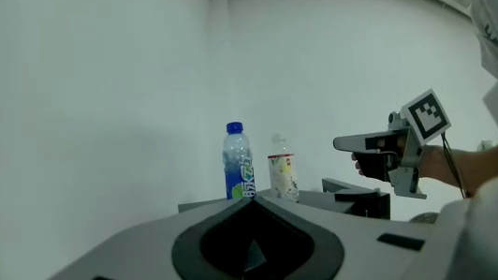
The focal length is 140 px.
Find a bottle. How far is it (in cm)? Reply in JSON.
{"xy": [237, 148], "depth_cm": 30.0}
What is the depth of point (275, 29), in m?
0.876
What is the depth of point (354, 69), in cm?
73.5
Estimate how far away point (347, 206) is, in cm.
22.3
